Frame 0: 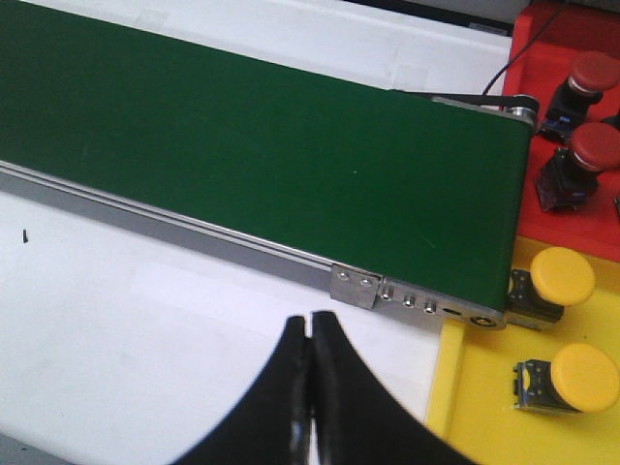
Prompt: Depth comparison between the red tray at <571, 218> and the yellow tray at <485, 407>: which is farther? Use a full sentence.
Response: Comparing the yellow tray at <485, 407> and the red tray at <571, 218>, the more distant object is the red tray.

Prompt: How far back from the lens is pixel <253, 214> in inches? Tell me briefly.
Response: Pixel <253, 214> lies at roughly 13 inches from the camera.

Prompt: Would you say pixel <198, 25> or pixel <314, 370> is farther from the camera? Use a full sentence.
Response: Comparing pixel <198, 25> with pixel <314, 370>, the object at greater depth is pixel <198, 25>.

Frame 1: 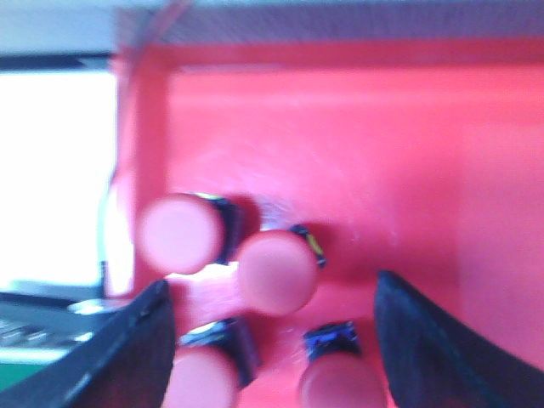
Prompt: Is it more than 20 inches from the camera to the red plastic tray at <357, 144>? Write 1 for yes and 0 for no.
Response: 0

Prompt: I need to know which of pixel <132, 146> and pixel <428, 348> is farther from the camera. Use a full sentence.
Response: Between pixel <132, 146> and pixel <428, 348>, the one lying at greater depth is pixel <132, 146>.

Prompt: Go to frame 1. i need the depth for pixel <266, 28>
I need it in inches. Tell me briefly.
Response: The z-distance from the camera to pixel <266, 28> is 8 inches.

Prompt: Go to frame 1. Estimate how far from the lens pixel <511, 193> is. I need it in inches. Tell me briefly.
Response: The camera sees pixel <511, 193> at a depth of 10 inches.

